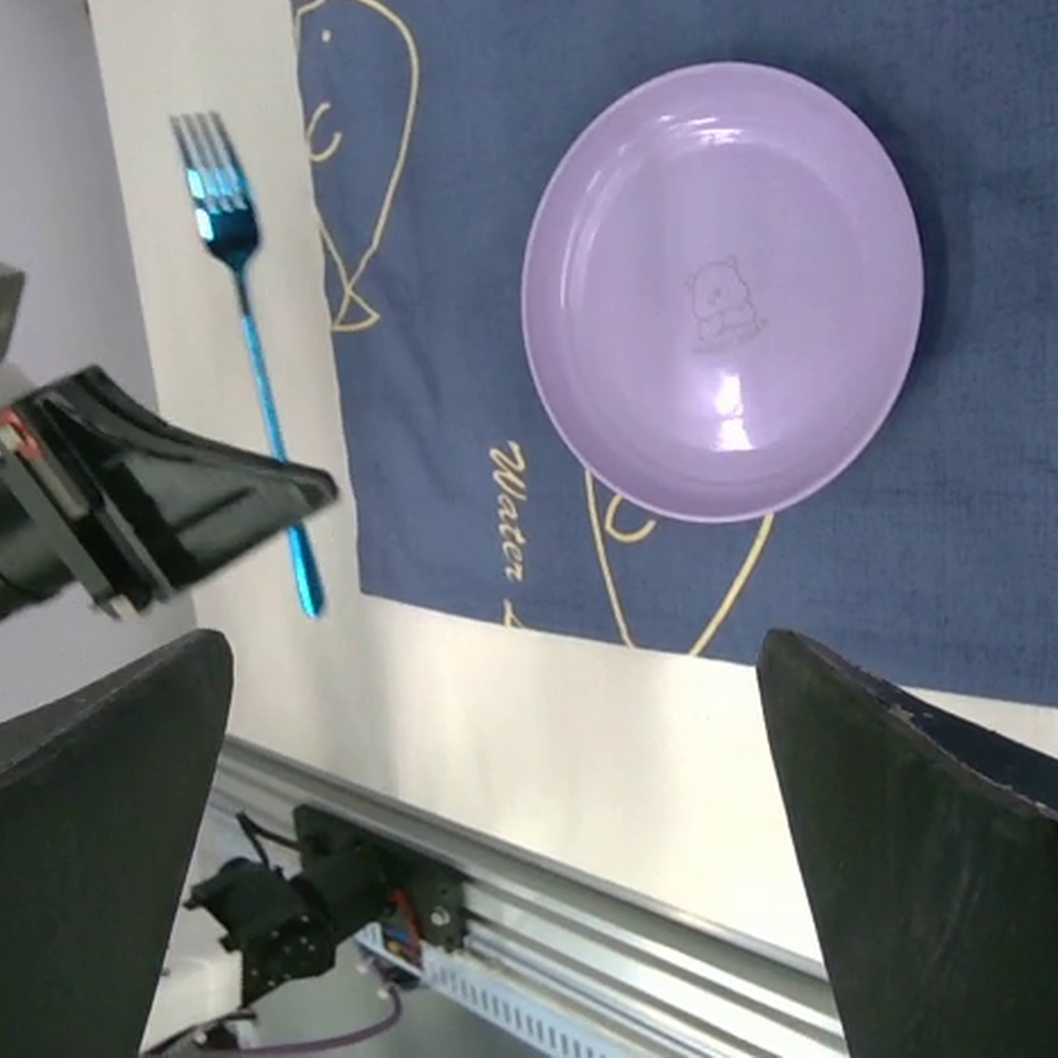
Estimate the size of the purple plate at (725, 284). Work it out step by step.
Real size ~ 19.7 cm
Edges: (721, 64), (721, 521)
Size in pixels = 521 - 64 = 457 px
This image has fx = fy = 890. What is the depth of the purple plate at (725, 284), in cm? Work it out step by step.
Distance = focal length * real size / size in pixels = 890 * 19.7 / 457 = 38.4 cm
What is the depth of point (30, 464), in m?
0.35
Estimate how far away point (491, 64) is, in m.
0.47
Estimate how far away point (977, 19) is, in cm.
32.5
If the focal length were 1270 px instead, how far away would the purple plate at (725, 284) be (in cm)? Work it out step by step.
Distance = focal length * real size / size in pixels = 1270 * 19.7 / 457 = 54.7 cm
